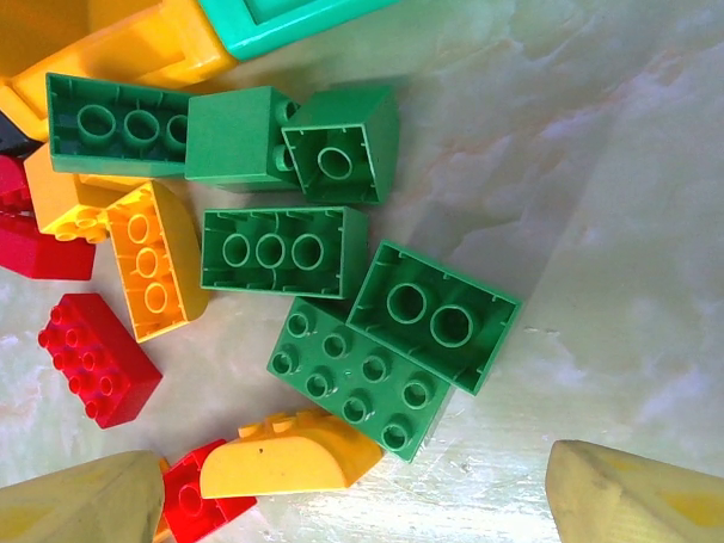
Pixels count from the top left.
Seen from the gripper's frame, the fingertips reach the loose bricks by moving 29 mm to the left, 10 mm up and 99 mm forward.
